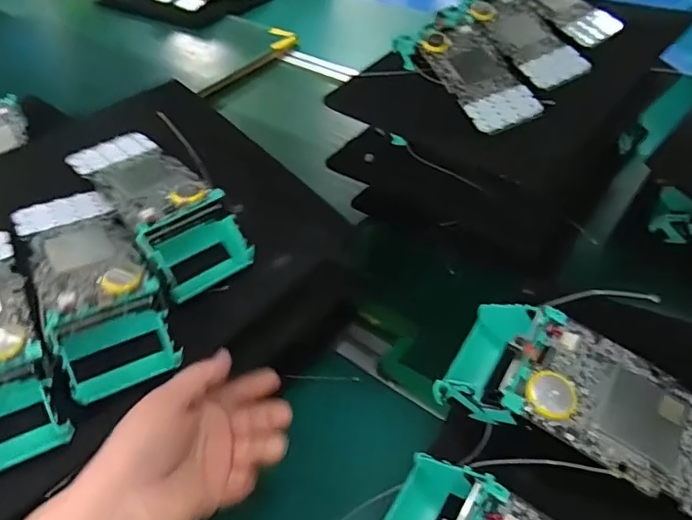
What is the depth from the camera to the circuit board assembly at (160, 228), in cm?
42.2
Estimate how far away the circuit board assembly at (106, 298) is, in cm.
38.9
